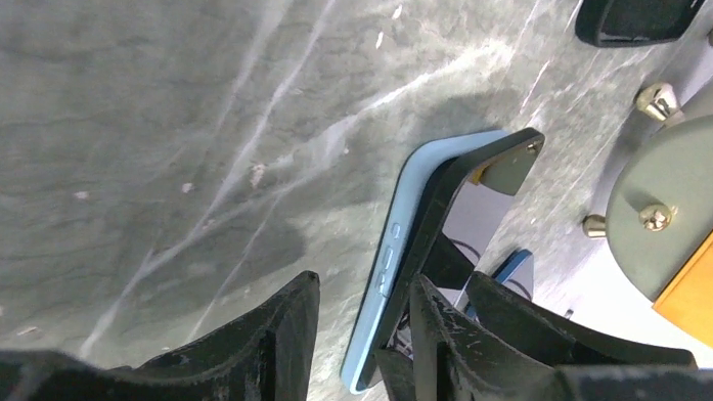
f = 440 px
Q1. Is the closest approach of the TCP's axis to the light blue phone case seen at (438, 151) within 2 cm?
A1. No

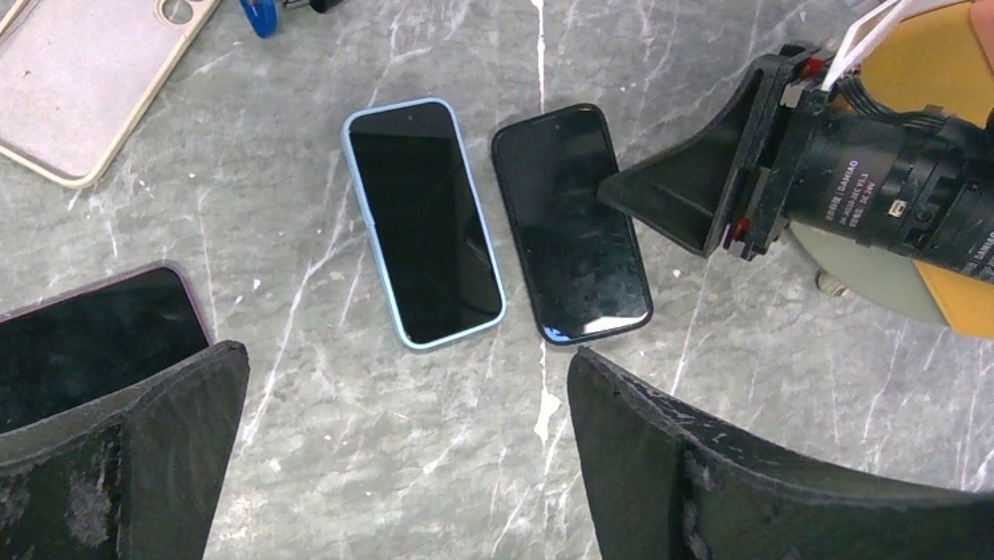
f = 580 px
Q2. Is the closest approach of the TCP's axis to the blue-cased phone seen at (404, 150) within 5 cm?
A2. No

